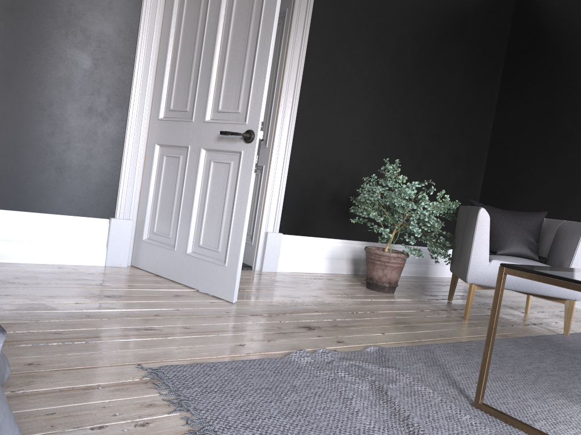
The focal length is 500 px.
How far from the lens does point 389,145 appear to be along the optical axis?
497cm

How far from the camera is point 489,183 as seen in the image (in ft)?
19.2

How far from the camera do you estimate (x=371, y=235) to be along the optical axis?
16.4 feet

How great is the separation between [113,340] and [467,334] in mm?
2113

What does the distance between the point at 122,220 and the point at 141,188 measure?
0.89 ft

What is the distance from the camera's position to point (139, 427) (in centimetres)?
140

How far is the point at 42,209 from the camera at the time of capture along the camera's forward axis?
3.25 meters

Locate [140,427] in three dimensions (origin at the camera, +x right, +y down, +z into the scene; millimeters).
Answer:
(-417, 558, 1398)

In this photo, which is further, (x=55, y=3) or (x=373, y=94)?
(x=373, y=94)

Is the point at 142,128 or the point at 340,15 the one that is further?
the point at 340,15

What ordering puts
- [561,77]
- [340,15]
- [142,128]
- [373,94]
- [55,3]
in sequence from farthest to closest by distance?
[561,77] → [373,94] → [340,15] → [142,128] → [55,3]

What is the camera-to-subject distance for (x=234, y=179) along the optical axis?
303 cm

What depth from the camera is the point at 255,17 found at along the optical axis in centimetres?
297

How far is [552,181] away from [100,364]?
4.98 m

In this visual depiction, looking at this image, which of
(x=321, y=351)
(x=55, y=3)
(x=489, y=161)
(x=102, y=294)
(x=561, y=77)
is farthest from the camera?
(x=489, y=161)

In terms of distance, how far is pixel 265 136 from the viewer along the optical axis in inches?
172

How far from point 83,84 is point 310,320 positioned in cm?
211

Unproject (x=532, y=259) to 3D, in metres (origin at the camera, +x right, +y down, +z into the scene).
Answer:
(1.79, 0.24, 3.72)

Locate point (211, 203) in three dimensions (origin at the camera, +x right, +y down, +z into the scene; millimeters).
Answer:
(-492, -150, 3151)

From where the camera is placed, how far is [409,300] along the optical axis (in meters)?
3.98

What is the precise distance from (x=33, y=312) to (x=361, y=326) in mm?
1709

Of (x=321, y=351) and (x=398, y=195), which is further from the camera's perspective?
(x=398, y=195)

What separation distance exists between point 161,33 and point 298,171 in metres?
1.56
